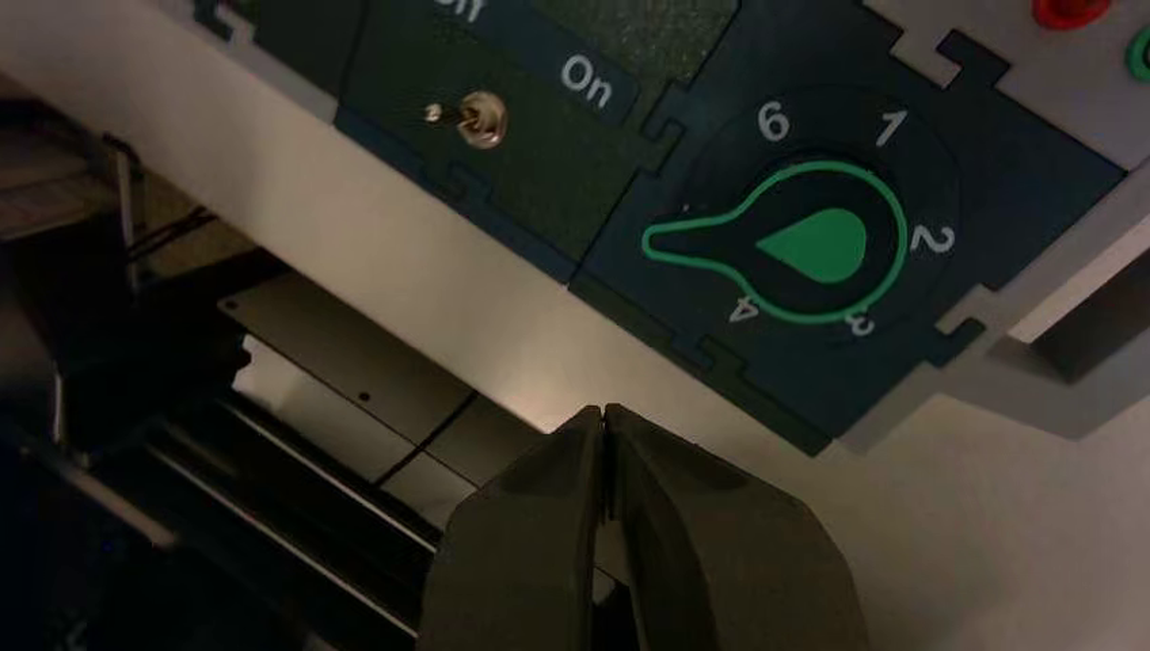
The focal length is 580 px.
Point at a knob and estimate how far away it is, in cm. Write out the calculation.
Location: (829, 243)
Endpoints: (754, 187), (815, 325)
Size in the image = sqrt((815 - 754)^2 + (325 - 187)^2) = 151 px
Physical size ≈ 4.0 cm
Depth = focal length * physical size / size in the image = 580 * 4.0 / 151 = 15.4 cm
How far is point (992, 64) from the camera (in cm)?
13.5
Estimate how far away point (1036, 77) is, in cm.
13.3
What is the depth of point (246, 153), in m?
0.32
